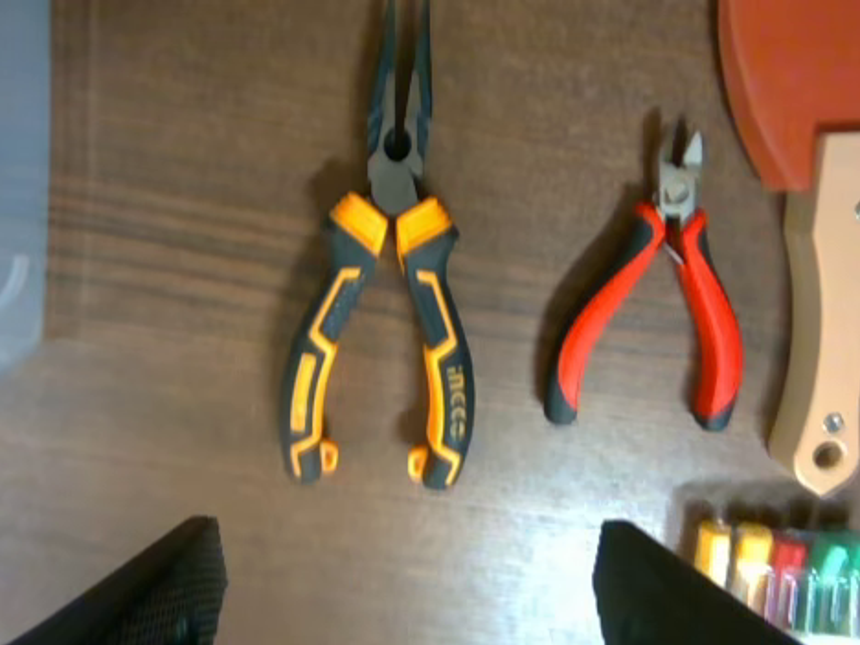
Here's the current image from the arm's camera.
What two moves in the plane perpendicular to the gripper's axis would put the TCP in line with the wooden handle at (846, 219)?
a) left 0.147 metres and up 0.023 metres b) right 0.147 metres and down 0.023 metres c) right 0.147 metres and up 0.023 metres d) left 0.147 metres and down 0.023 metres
c)
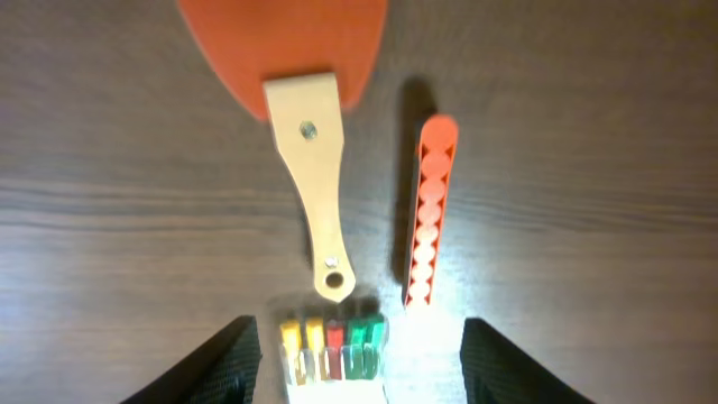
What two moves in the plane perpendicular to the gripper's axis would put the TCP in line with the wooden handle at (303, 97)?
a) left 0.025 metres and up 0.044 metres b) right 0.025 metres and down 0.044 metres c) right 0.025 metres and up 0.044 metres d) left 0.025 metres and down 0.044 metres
a)
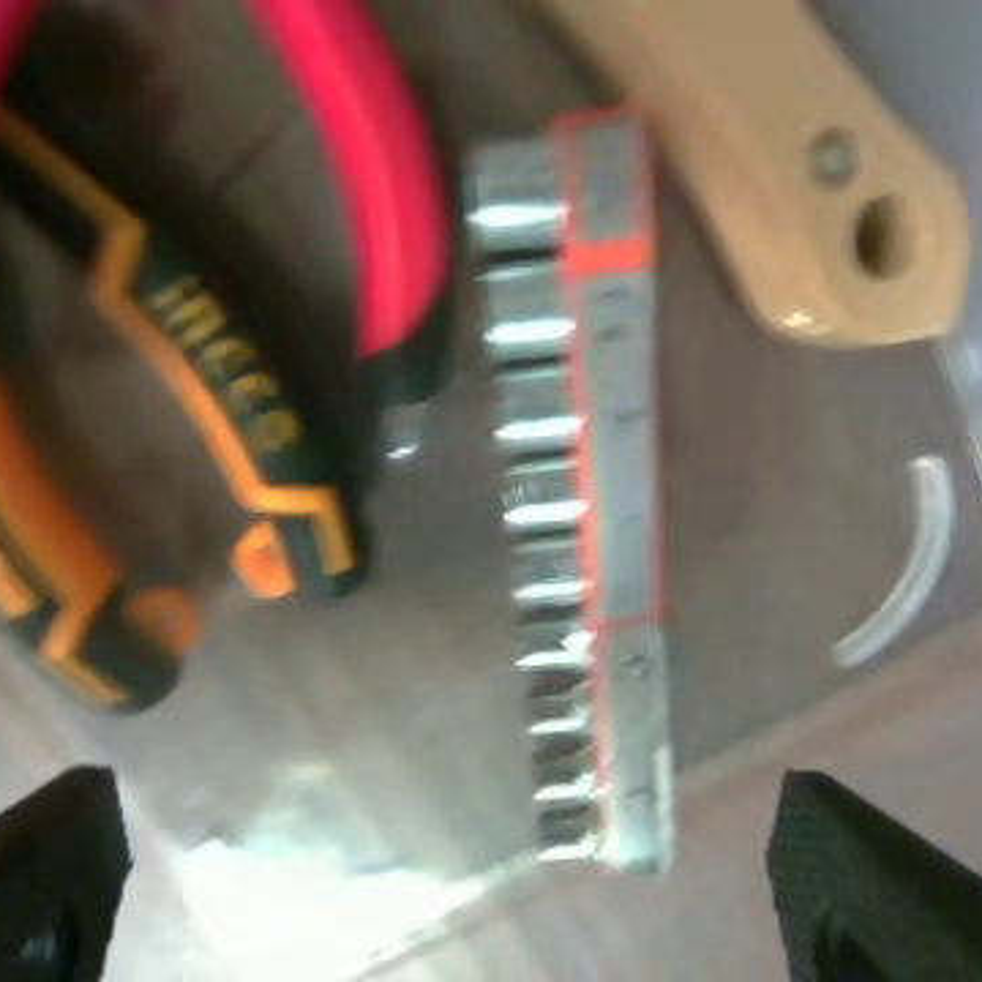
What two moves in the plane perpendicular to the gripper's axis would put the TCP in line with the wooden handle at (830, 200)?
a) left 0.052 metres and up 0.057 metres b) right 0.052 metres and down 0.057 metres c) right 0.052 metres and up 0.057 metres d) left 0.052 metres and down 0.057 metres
c)
